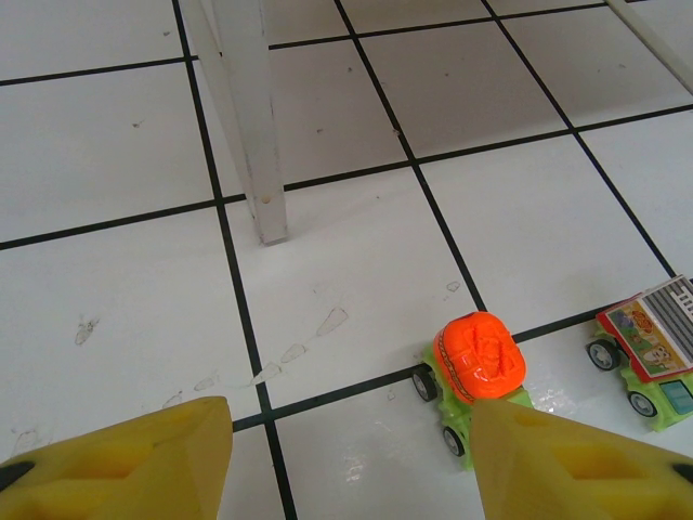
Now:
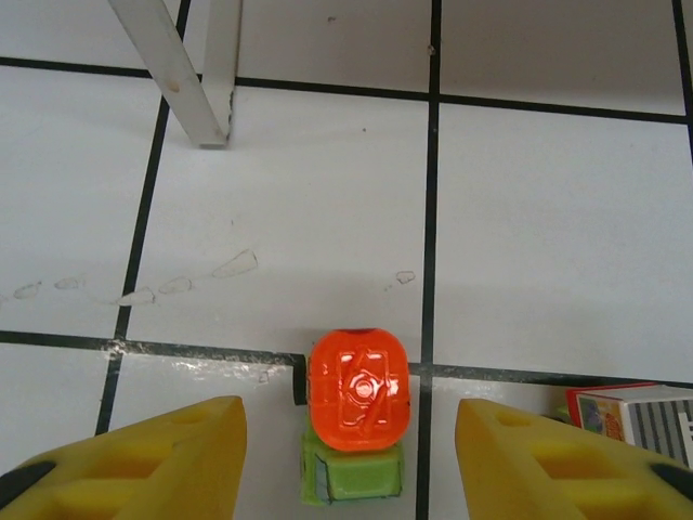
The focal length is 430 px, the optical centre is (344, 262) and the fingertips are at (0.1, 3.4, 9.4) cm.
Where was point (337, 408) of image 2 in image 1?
[480, 368]
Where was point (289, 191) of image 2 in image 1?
[346, 255]
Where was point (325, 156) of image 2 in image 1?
[360, 223]
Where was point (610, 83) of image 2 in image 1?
[515, 122]
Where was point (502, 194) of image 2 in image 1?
[488, 210]
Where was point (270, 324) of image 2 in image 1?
[376, 354]
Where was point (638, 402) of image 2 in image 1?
[646, 295]
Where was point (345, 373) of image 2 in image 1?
[475, 343]
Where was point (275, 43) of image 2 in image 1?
[290, 156]
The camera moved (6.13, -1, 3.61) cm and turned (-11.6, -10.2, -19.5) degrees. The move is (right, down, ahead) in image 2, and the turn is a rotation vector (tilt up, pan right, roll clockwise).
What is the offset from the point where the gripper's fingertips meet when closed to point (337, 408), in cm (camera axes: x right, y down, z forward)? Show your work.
Match in image 1: (480, 368)
Lens distortion: small
With the camera's turn undone = (480, 368) rotated by (11.6, 10.2, 19.5) degrees = (530, 337)
Disparity in x = 530 - 337 = 193 px
Pixels from centre = 530 - 344 = 186 px
Depth = (focal length × move right - pixels from centre × move ahead) / disparity = (430 × 6.13 - 186 × 3.61) / 193 = (2635.9 - 671.46) / 193 = 1964.44 / 193 = 10.2 cm
Right of the camera = (x - centre x) × depth / focal length = (337 - 344) × 10.2 / 430 = -0.2 cm
Down from the camera = (y - centre y) × depth / focal length = (408 - 262) × 10.2 / 430 = 3.5 cm
From the fingertips = (right, down, depth) - fingertips = (-0.2, 3.5, 10.2) - (0.1, 3.4, 9.4) = (-0.3, 0.1, 0.8) cm
Between the fingers? maybe
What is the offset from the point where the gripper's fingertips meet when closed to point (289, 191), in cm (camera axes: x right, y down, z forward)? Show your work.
Match in image 1: (346, 255)
Lens distortion: small
With the camera's turn undone = (346, 255) rotated by (11.6, 10.2, 19.5) degrees = (441, 181)
Disparity in x = 441 - 289 = 152 px
Pixels from centre = 441 - 344 = 97 px
Depth = (focal length × move right - pixels from centre × move ahead) / disparity = (430 × 6.13 - 97 × 3.61) / 152 = (2635.9 - 350.17) / 152 = 2285.73 / 152 = 15.0 cm
Right of the camera = (x - centre x) × depth / focal length = (289 - 344) × 15.0 / 430 = -1.9 cm
Down from the camera = (y - centre y) × depth / focal length = (191 - 262) × 15.0 / 430 = -2.5 cm
From the fingertips = (right, down, depth) - fingertips = (-1.9, -2.5, 15.0) - (0.1, 3.4, 9.4) = (-2.0, -5.9, 5.6) cm
Between the fingers? no
